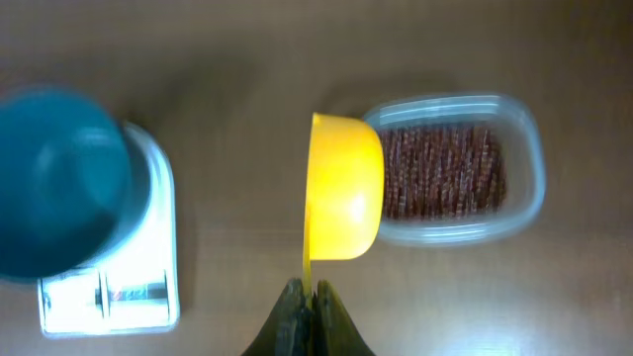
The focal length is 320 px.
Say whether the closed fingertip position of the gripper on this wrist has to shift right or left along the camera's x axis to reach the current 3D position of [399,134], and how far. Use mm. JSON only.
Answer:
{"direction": "right", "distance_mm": 83}

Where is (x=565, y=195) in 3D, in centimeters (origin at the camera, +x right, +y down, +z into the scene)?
(26.6, 1.9, 33.7)

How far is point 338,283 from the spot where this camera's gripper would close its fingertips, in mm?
261

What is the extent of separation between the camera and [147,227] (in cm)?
34.2

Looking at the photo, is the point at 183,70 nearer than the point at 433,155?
No

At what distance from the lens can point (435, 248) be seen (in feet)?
1.11

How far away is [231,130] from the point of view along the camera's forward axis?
376 millimetres

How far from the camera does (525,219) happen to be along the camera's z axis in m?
0.27

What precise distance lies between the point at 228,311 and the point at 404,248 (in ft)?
0.66

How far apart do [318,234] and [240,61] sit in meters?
0.34

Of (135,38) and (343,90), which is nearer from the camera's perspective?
(343,90)

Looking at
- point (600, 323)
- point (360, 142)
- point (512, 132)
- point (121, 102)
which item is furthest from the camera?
point (121, 102)

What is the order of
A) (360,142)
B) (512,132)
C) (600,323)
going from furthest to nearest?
(600,323) > (512,132) > (360,142)

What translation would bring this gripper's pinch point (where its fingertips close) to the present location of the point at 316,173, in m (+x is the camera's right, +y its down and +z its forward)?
(0.001, -0.036, 0.009)

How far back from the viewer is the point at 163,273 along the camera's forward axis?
338mm

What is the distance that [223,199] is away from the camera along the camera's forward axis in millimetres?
365

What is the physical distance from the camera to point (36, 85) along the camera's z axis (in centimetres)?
40.4

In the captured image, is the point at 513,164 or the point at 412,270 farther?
the point at 412,270

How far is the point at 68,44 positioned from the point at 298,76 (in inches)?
11.91

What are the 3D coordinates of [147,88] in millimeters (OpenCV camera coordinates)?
(-203, -109, 391)

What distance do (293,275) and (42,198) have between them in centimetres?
27.8

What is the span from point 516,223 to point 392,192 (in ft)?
0.35

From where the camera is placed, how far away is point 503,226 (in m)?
0.27

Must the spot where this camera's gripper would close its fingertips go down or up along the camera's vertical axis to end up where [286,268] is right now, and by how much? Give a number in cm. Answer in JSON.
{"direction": "down", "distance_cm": 6.4}

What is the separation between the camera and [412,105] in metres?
0.29

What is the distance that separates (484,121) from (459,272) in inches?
6.16

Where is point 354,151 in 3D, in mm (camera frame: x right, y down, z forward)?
(14, -8, 107)
